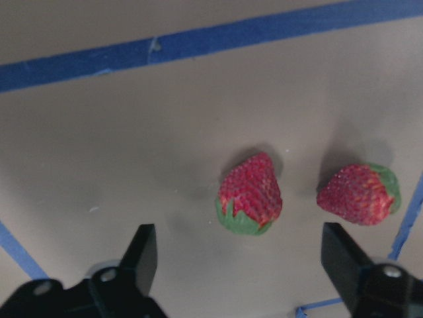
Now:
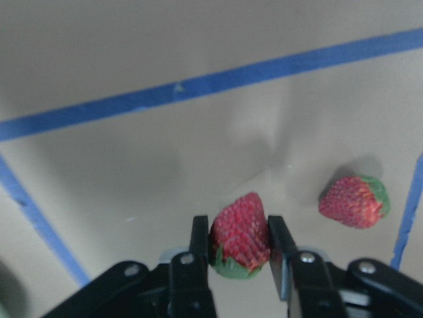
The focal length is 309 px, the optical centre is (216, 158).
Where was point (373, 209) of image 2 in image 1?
[382, 204]
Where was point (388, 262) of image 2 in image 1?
[385, 257]
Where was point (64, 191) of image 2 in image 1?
[12, 174]
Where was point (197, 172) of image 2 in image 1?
[177, 155]
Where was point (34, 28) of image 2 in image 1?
out of view
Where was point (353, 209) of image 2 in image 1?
[360, 203]
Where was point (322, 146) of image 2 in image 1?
[328, 127]
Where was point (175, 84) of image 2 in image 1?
[151, 41]
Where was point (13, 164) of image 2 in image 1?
out of view
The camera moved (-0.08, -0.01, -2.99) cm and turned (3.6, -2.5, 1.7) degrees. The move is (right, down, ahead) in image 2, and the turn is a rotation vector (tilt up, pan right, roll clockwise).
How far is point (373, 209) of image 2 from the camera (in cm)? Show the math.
Same point in image 1: (382, 204)
Lens distortion: small
With the camera's turn undone = (382, 204) rotated by (-3.6, 2.5, -1.7) degrees = (403, 220)
Disparity in x = 403 - 373 = 30 px
Pixels from centre = 403 - 216 = 187 px
Depth = (focal length × move right - pixels from centre × move ahead) / disparity = (309 × (-0.08) - 187 × (-2.99)) / 30 = (-24.72 - (-559.13)) / 30 = 534.41 / 30 = 17.8 cm
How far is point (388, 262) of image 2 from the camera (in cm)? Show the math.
Same point in image 1: (385, 257)
Lens distortion: small
With the camera's turn undone = (385, 257) rotated by (-3.6, 2.5, -1.7) degrees = (410, 276)
Disparity in x = 410 - 388 = 22 px
Pixels from centre = 410 - 216 = 194 px
Depth = (focal length × move right - pixels from centre × move ahead) / disparity = (309 × (-0.08) - 194 × (-2.99)) / 22 = (-24.72 - (-580.06)) / 22 = 555.34 / 22 = 25.2 cm
